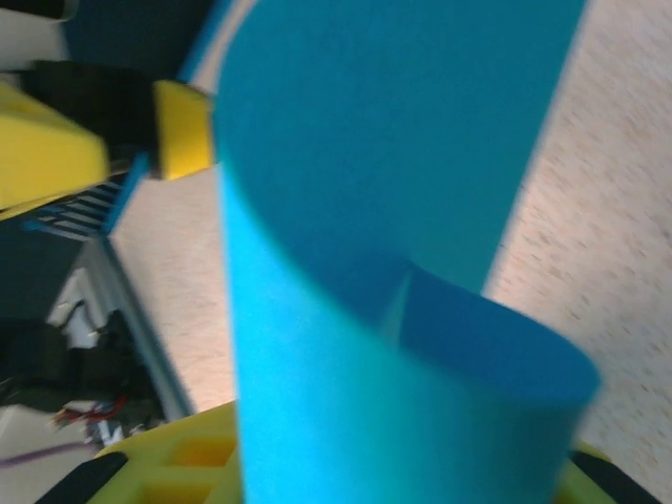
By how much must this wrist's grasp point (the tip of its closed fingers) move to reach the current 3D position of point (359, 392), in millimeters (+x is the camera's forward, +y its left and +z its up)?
(-61, 0, 24)

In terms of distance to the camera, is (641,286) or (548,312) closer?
(641,286)

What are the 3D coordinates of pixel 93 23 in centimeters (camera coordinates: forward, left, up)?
(58.1, 34.8, 33.3)

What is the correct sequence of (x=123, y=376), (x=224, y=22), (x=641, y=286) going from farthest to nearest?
(x=224, y=22), (x=123, y=376), (x=641, y=286)

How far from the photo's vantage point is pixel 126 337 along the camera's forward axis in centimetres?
53.4

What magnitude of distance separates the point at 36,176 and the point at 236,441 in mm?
120

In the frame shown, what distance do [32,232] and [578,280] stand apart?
2.532 ft

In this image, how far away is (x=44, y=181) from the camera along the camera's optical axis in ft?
0.44

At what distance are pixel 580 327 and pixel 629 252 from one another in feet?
0.16

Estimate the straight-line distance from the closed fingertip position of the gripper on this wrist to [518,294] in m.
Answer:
0.20

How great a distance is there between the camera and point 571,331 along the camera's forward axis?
231 millimetres

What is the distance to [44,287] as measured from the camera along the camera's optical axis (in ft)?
2.37

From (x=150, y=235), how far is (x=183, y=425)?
1.846 ft

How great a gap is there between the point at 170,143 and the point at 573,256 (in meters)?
0.24

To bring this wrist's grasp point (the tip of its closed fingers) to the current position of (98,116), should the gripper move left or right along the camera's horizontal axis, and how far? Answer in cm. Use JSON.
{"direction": "left", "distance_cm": 13.0}

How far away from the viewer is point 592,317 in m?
0.23

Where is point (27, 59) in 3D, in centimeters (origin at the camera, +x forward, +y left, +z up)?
(19.4, 14.8, 9.4)

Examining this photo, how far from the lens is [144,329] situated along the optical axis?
0.52 m

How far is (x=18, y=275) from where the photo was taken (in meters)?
0.69

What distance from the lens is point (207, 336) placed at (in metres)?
0.44

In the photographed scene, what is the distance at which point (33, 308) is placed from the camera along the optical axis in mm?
733

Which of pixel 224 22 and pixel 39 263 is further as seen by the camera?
pixel 39 263

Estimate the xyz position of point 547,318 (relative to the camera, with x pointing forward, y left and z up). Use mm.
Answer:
(241, -124, -37)

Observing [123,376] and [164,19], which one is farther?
[164,19]

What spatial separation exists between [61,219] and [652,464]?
2.613 ft

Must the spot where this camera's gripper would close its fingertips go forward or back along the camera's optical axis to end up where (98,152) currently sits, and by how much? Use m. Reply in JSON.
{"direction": "forward", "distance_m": 0.047}

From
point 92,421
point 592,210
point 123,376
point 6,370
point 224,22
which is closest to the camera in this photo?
point 592,210
